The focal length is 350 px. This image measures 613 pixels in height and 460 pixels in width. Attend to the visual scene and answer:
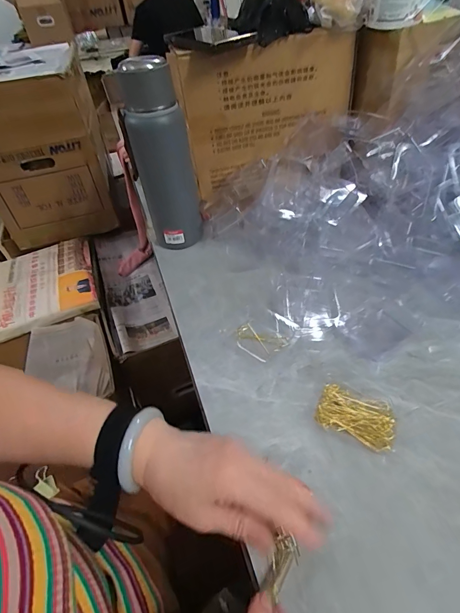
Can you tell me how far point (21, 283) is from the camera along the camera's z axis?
103.9 cm

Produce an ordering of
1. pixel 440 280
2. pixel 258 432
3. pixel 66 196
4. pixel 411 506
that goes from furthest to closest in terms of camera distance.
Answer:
pixel 66 196, pixel 440 280, pixel 258 432, pixel 411 506

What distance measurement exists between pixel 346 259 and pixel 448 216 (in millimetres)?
140

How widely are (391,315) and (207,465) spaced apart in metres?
0.30

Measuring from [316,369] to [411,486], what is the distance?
0.454ft

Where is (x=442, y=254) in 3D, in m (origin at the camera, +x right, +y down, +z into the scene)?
(0.282, -0.070, 0.454)

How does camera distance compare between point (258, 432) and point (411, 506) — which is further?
point (258, 432)

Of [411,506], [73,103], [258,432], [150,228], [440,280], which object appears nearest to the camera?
[411,506]

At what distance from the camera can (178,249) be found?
0.61 meters

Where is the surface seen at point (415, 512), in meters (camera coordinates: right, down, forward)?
(0.155, 0.169, 0.306)

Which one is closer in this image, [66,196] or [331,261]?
[331,261]

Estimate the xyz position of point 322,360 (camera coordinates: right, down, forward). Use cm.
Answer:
(10.9, 6.1, 41.7)

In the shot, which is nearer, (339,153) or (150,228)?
(339,153)

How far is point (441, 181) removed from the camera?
0.43 m

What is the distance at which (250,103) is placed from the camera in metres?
0.54

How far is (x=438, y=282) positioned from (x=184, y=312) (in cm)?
34.3

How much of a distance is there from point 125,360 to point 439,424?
70.7 cm

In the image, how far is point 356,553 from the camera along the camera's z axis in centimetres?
29.2

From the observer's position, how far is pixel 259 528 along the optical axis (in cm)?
27.6

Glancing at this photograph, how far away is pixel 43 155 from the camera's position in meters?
0.97

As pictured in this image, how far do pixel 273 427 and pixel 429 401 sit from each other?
0.17 m

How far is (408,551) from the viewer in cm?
28.9

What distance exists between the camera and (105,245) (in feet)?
4.05
